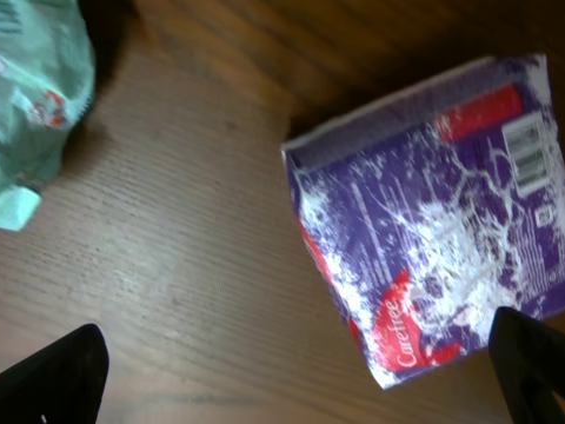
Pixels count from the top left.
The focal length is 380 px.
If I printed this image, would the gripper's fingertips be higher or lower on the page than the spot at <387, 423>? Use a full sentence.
The gripper's fingertips are higher in the image.
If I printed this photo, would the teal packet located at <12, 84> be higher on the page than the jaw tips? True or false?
True.
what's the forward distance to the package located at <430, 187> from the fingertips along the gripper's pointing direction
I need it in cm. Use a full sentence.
Measured along the approach axis, the fingertips are short of the package located at <430, 187> by 7.8 cm.
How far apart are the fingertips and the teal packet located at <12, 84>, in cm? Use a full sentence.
The distance separating the teal packet located at <12, 84> from the fingertips is 15.6 cm.
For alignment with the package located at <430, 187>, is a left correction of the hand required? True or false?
false
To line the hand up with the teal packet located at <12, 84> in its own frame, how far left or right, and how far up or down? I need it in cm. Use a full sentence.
It's 11.4 cm left and 5.4 cm up in the gripper's frame.
